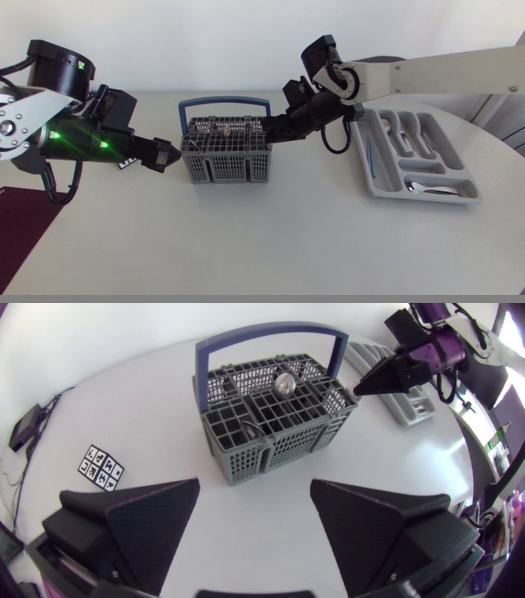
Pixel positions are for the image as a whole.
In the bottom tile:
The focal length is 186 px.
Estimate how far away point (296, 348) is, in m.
0.555
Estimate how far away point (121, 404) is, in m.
0.381
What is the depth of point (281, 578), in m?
0.216
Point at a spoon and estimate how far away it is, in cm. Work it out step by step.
Location: (285, 382)
Edge pixels: (277, 376), (293, 393)
Span in the image = sqrt((293 - 277)**2 + (393 - 376)**2) = 23 px
Actual span ~ 3.0 cm
Distance from the camera = focal length * actual span / span in the image = 186 * 3.0 / 23 = 24.3 cm
